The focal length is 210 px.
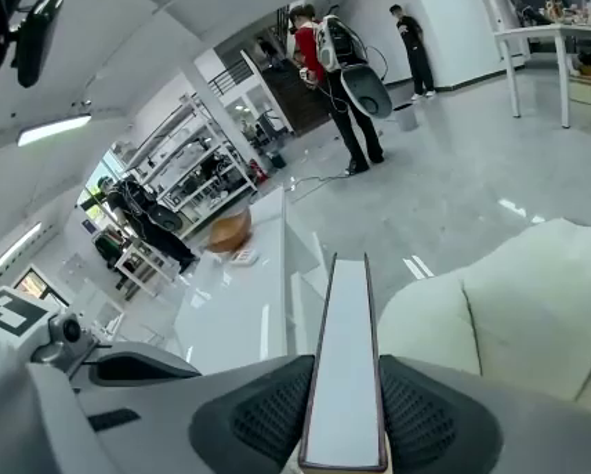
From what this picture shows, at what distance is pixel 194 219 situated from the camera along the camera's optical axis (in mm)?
4279

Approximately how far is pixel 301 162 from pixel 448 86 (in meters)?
3.084

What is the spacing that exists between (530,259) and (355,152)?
1.877 m

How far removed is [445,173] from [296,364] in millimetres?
1503

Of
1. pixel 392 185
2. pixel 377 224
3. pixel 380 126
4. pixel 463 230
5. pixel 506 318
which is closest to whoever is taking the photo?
pixel 506 318

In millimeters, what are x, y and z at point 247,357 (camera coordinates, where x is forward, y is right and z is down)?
(390, -104, 239)

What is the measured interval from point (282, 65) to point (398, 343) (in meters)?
6.867

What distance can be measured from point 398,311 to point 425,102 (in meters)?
3.921

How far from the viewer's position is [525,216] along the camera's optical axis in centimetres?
58.2

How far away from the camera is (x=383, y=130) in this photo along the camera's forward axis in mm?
2553

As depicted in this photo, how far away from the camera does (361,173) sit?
6.077 feet

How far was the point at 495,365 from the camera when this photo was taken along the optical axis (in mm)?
179

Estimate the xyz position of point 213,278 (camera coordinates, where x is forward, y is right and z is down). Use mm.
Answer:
(784, -314, 152)

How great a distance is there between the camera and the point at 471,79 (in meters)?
2.508

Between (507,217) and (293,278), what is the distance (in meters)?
0.978

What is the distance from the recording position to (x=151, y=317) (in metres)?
2.651

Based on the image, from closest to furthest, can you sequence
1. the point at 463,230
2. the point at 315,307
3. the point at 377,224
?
the point at 315,307
the point at 463,230
the point at 377,224

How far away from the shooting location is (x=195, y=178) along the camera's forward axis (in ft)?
13.122

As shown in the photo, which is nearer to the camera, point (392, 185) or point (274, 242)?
point (274, 242)

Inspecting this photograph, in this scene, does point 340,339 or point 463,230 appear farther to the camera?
point 463,230

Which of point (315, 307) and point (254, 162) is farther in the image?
point (254, 162)

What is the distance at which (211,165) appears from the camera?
3.890 metres

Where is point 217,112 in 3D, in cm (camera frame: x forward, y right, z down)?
(373.2, -154.9, -234.6)
